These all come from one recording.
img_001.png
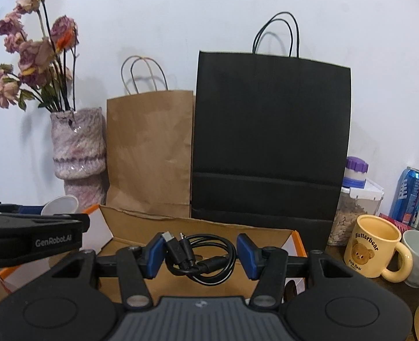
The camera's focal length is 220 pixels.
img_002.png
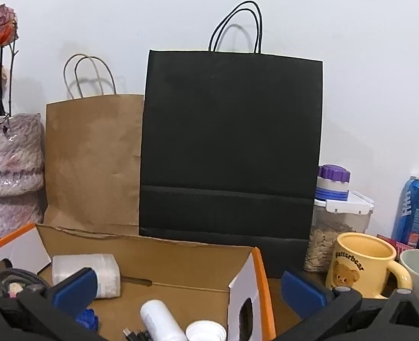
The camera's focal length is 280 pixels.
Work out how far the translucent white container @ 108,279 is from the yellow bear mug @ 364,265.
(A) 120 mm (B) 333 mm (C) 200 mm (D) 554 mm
B

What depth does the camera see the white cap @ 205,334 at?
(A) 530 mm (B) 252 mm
B

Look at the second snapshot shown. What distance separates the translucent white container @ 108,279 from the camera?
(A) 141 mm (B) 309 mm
B

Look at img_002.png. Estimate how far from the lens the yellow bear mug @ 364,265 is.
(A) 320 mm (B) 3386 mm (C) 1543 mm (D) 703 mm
A

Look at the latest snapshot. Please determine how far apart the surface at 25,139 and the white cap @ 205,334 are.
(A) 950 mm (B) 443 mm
B

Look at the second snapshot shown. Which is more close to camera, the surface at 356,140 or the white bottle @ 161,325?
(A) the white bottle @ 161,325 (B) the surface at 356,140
A

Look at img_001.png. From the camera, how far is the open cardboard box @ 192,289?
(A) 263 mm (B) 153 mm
A

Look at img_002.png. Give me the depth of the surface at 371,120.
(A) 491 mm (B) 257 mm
A

